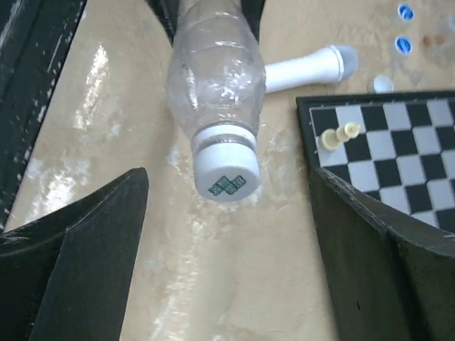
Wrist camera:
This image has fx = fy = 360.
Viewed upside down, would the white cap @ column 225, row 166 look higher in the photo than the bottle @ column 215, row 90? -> Yes
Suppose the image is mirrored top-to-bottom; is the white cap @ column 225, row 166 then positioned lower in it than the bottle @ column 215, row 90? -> No
